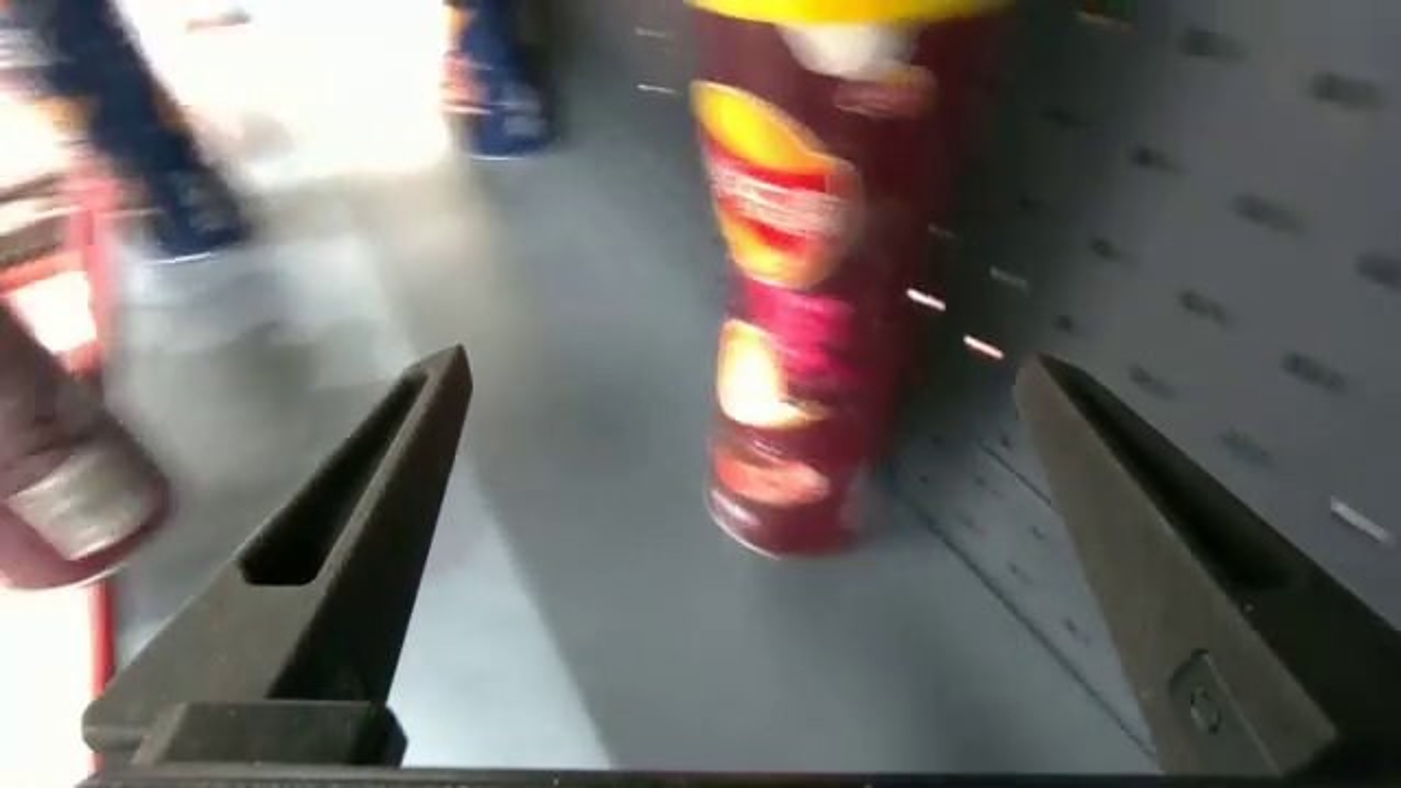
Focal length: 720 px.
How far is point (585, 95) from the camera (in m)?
0.460
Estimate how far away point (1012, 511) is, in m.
0.264
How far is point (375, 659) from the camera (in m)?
0.086
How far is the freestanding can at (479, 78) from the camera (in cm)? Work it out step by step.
Actual size: about 6.3 cm
Edges: (443, 78), (539, 78)
Size in pixels = 539 - 443 = 96 px
Distance = focal length * actual size / size in pixels = 720 * 6.3 / 96 = 47.2 cm
